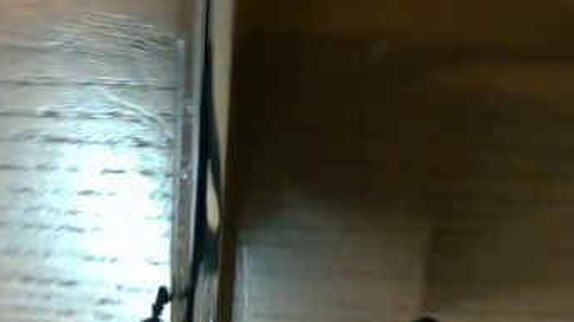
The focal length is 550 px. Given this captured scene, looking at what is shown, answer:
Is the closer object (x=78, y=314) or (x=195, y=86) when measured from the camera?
(x=195, y=86)

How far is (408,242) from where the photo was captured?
10.0 cm

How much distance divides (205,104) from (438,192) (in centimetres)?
4.3

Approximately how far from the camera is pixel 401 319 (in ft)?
0.352

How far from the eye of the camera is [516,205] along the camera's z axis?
0.096m

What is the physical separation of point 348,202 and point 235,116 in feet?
0.082

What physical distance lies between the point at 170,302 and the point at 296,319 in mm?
25

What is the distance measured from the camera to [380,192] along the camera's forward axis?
95 mm

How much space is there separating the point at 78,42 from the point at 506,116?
0.070 meters

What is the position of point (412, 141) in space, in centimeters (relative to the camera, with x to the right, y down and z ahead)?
(2.1, -0.3, 9.1)

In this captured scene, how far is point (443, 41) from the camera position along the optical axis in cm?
8.4

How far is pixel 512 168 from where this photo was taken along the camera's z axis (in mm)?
93

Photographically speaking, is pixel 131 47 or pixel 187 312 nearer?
pixel 131 47

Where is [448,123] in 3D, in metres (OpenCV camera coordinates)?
(0.027, -0.006, 0.090)

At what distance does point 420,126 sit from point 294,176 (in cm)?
2.3

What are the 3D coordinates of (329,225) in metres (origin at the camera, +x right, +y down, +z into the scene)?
(0.008, 0.012, 0.098)

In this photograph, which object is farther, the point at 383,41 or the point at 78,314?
the point at 78,314

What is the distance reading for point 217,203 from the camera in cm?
9.7

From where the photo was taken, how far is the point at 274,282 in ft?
0.341

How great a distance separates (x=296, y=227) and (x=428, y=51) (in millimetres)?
38

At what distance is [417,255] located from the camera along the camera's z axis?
0.101 m
